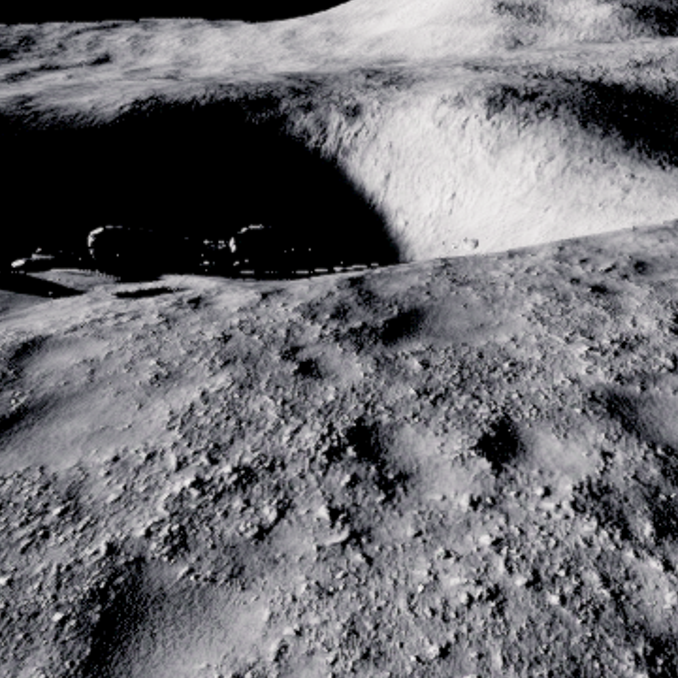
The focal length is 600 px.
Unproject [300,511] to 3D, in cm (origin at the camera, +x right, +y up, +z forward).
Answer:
(-26, -117, 395)

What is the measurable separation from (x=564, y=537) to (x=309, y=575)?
1606mm

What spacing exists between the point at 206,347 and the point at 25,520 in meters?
2.75

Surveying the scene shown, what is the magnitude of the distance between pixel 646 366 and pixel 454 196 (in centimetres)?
7093

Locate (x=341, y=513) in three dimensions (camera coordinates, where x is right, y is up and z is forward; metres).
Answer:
(0.01, -1.17, 3.92)

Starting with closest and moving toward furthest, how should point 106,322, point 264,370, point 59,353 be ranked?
1. point 264,370
2. point 59,353
3. point 106,322

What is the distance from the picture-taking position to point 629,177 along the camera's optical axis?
2608 inches

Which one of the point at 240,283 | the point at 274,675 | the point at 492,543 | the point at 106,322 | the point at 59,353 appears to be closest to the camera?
the point at 274,675

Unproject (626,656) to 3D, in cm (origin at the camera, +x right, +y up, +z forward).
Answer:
(144, -161, 294)

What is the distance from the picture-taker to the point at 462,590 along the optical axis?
3327 mm

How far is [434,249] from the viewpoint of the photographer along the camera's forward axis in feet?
226

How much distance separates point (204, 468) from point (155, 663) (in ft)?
5.41

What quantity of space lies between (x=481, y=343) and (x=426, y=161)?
76.5 m

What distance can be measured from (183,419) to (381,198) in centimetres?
7590

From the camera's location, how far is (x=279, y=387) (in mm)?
5502

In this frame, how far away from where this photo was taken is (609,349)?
6092 mm

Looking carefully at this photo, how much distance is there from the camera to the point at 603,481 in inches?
165

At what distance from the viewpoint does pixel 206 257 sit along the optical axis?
11.2 m

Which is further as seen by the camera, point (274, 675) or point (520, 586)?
point (520, 586)

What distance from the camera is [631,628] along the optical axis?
3091mm

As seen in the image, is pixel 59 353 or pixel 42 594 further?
pixel 59 353

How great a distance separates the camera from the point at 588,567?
348cm

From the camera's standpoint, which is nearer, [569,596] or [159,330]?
[569,596]
